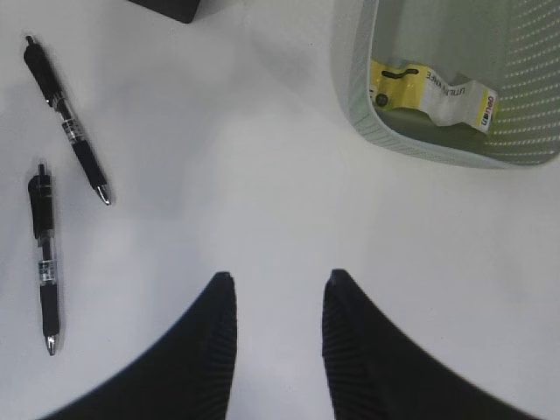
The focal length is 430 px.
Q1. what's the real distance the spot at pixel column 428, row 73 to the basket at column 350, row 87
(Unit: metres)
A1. About 0.070m apart.

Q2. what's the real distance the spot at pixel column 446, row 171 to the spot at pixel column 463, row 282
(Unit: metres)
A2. About 0.097m apart.

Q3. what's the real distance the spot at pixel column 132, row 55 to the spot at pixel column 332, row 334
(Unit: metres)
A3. About 0.321m apart.

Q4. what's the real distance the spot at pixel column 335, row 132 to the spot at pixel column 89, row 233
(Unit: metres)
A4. About 0.218m apart.

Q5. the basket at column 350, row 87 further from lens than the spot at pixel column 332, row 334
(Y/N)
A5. Y

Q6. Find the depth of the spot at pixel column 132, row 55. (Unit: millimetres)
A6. Depth: 356mm.

